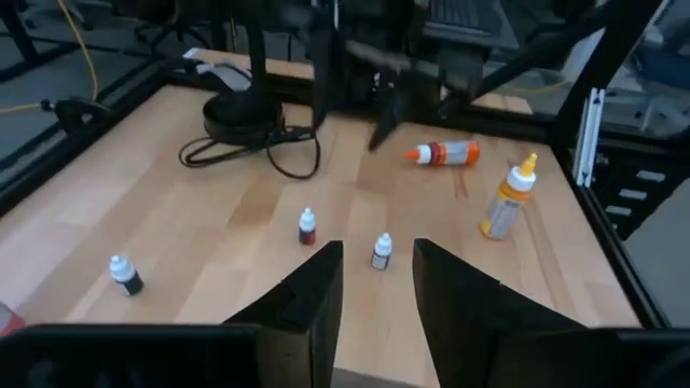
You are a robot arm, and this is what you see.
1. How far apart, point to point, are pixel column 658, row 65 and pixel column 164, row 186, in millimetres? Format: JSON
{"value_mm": 3188}
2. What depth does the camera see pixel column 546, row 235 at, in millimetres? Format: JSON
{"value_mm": 458}
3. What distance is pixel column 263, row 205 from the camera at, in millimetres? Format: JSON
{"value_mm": 445}
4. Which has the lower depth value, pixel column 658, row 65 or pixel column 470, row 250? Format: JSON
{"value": "pixel column 470, row 250"}
